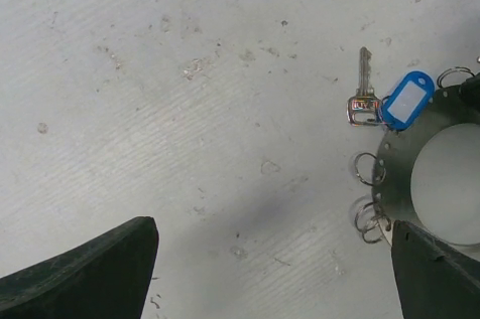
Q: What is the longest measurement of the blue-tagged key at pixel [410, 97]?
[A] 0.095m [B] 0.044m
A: B
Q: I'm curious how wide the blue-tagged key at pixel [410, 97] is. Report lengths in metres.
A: 0.023m.
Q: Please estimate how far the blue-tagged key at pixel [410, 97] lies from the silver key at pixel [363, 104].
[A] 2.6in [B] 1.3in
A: B
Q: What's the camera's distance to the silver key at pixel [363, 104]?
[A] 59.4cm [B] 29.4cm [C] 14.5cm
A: B
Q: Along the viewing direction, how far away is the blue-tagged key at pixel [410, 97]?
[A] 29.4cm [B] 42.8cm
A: A
